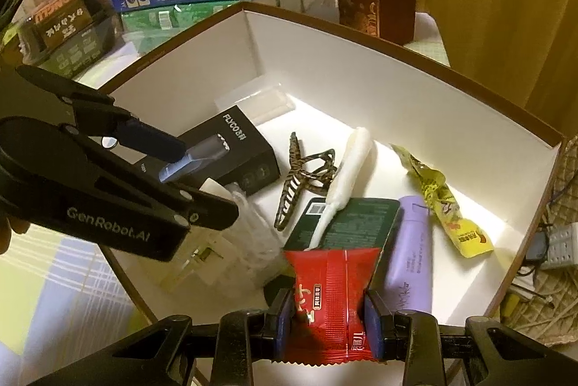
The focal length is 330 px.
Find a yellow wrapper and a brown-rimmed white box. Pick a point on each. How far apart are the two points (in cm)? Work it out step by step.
Yellow wrapper: pixel (444, 195), depth ≈ 24.2 cm
Brown-rimmed white box: pixel (417, 58), depth ≈ 22.1 cm
Offset across the image ≈ 10.5 cm
Depth offset = 24.2 − 22.1 = 2.1 cm
Straight-line distance = √(offset across the image² + depth offset²) = √(10.5² + 2.1²) = 10.7 cm
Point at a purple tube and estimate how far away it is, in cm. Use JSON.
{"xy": [410, 253], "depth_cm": 23.8}
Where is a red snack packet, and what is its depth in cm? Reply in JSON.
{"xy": [333, 289], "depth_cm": 13.5}
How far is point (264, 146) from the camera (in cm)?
27.5
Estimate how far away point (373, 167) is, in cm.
30.8
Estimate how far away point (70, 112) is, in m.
0.121
